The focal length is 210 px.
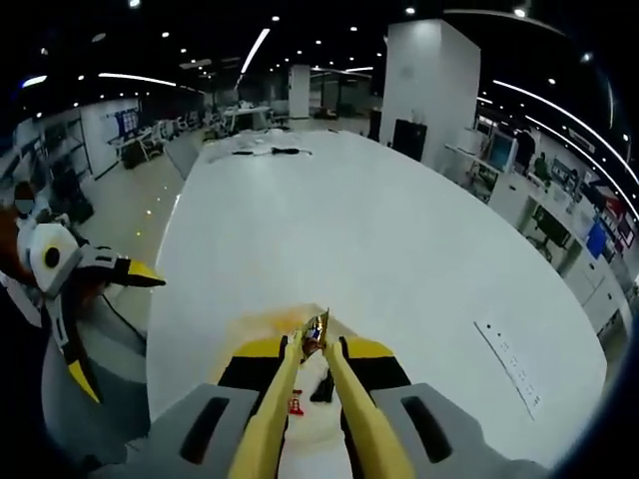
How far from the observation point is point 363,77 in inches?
174.88

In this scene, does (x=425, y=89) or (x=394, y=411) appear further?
(x=425, y=89)

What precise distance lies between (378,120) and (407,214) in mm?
3005

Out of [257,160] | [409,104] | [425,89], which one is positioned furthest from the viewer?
[409,104]

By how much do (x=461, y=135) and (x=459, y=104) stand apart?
0.639m

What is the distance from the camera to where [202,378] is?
223mm

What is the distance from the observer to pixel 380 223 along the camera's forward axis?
531 millimetres

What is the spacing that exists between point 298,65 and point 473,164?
5121 millimetres

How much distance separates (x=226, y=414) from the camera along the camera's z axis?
4.2cm

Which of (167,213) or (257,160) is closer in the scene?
(257,160)

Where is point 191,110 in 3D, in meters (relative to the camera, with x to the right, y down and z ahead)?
(-3.483, -3.763, 4.266)

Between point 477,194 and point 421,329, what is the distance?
2750mm

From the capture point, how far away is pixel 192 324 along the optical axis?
0.288m

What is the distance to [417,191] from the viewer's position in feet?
2.349

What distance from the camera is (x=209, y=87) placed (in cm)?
408.8

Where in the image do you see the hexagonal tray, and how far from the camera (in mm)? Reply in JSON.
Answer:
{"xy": [262, 323], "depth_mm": 288}

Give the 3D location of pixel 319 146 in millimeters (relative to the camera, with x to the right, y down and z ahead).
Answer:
(19, -565, 1123)

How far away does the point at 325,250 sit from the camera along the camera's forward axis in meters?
0.441
